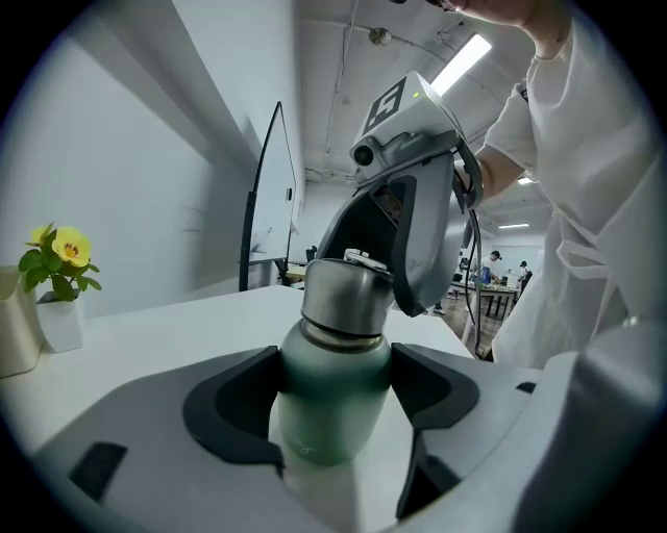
I want to know how far the surface at (312, 122) is from the camera. A rough figure will do. Answer in a sentence. Relative to the camera, the surface at (312, 122) sits at a depth of 2.30 m.
I want to know how far the upright green bottle at (330, 364) is from the camera. A rough figure will do. Answer in a sentence. Relative to the camera, the upright green bottle at (330, 364) sits at a depth of 0.08 m.
I want to know how far the surface at (250, 207) is from the camera. A rough figure will do. Answer in a sentence. Relative to the camera, the surface at (250, 207) sits at a depth of 0.63 m.
I want to know how far the surface at (256, 265) is from the camera. A rough figure will do. Answer in a sentence. Relative to the camera, the surface at (256, 265) sits at a depth of 1.76 m.
I want to know how far the surface at (197, 329) is from the camera. A rough figure will do. Answer in a sentence. Relative to the camera, the surface at (197, 329) sits at a depth of 0.20 m.
